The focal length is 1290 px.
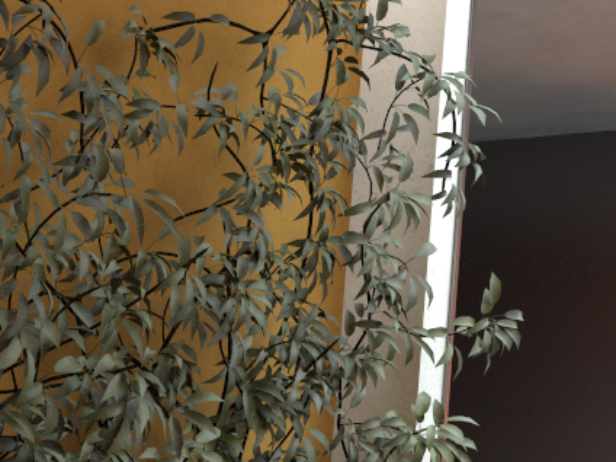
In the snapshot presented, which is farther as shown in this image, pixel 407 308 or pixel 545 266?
pixel 545 266

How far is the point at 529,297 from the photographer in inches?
261

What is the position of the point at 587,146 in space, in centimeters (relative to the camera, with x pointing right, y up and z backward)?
(140, 42, -659)

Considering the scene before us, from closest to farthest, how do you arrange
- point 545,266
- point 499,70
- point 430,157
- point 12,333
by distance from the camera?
point 12,333 < point 430,157 < point 499,70 < point 545,266

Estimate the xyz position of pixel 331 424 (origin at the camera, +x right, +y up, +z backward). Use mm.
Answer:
(63, -506, -3338)

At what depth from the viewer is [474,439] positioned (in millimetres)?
6681

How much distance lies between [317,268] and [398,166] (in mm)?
401

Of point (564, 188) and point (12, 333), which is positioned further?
point (564, 188)

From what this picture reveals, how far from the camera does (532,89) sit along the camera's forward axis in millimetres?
5899

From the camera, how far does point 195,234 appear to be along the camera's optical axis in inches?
116

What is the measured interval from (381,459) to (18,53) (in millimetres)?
1327

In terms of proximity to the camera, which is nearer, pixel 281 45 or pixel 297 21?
pixel 297 21

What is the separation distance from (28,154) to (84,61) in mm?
465

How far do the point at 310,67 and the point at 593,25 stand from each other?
6.58 feet

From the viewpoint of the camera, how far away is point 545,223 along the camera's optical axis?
21.8 feet

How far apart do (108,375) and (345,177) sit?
1441mm

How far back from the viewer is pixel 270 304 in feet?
8.69

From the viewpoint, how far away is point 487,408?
6.67 meters

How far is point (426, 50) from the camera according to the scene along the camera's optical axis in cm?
337

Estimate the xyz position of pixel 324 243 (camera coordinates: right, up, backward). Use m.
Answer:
(0.04, -0.03, -3.05)

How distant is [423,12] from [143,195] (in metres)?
1.00

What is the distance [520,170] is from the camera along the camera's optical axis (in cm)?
680

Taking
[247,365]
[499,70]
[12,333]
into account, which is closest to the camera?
[12,333]
